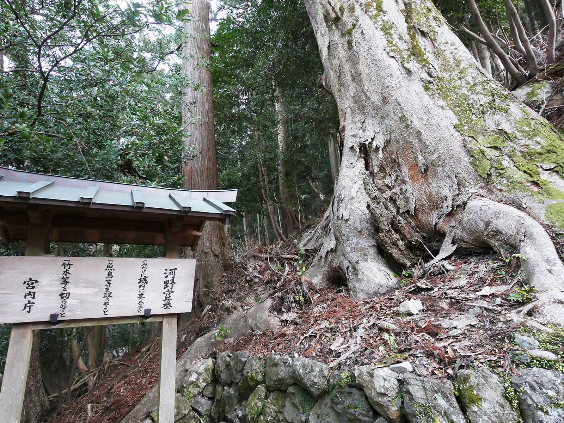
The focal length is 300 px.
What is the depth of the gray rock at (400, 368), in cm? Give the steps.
Endpoints: (392, 370), (412, 365)
Physical size ≈ 13.3 cm
Size in pixels = sqrt((412 - 392)^2 + (370 - 365)^2) = 21 px
Depth = focal length * physical size / size in pixels = 300 * 13.3 / 21 = 190.0 cm
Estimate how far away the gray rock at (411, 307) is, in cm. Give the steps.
Endpoints: (399, 307), (423, 307)
Physical size ≈ 20.5 cm
Size in pixels = 423 - 399 = 24 px
Depth = focal length * physical size / size in pixels = 300 * 20.5 / 24 = 256.2 cm
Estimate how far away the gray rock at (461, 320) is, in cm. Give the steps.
Endpoints: (442, 326), (476, 317)
Physical size ≈ 26.1 cm
Size in pixels = sqrt((476 - 442)^2 + (326 - 317)^2) = 35 px
Depth = focal length * physical size / size in pixels = 300 * 26.1 / 35 = 223.7 cm
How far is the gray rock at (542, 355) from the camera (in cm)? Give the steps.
Endpoints: (526, 351), (557, 357)
Physical size ≈ 17.6 cm
Size in pixels = sqrt((557 - 526)^2 + (357 - 351)^2) = 32 px
Depth = focal length * physical size / size in pixels = 300 * 17.6 / 32 = 165.0 cm
